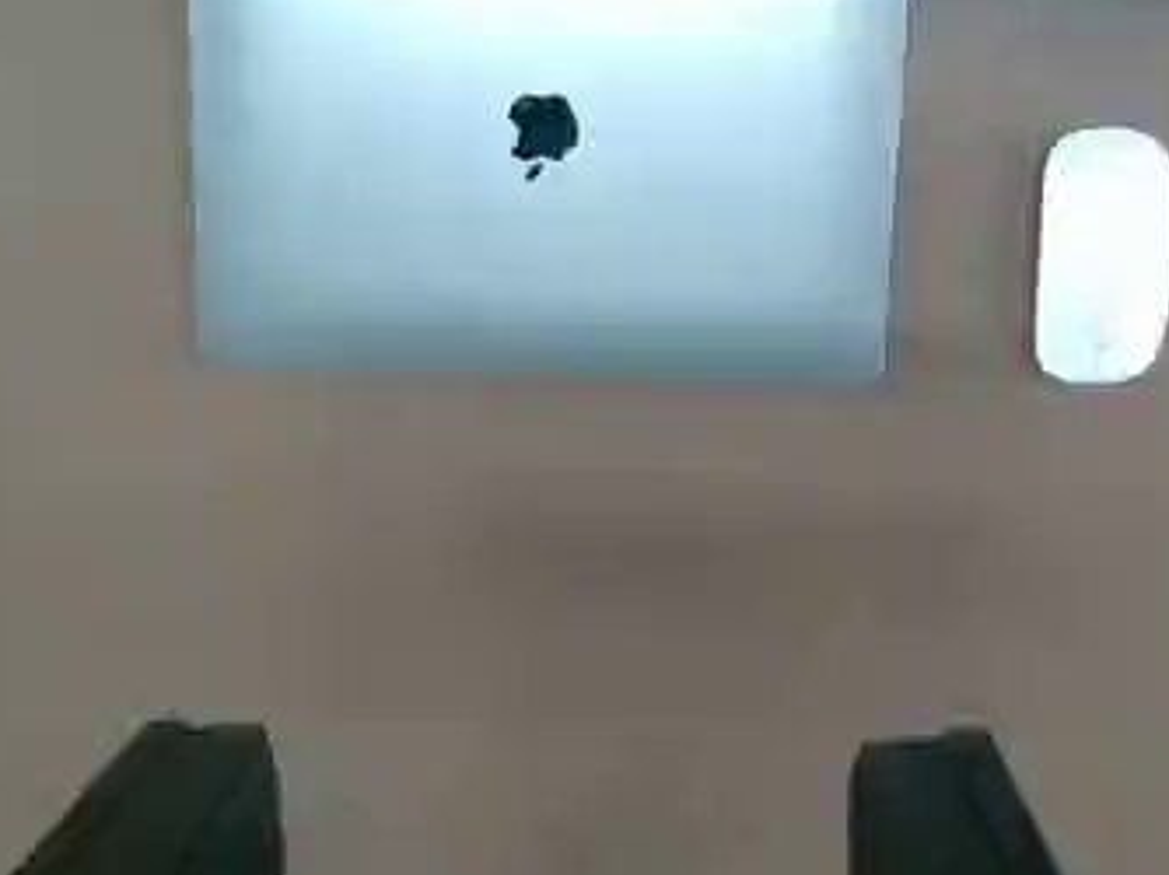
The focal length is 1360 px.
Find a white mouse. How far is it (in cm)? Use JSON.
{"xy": [1107, 190], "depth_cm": 58.5}
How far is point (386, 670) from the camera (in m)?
0.637
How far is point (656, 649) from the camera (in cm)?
63.5
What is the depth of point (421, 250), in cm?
59.4
